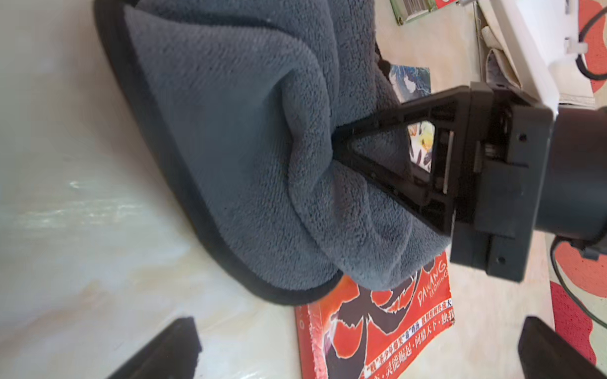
d_depth(point (48, 363), point (577, 203)) ... 24 millimeters.
depth to the cloth @ (248, 84) ... 132 millimeters.
closest to lens, point (231, 36) or point (493, 330) ... Point (231, 36).
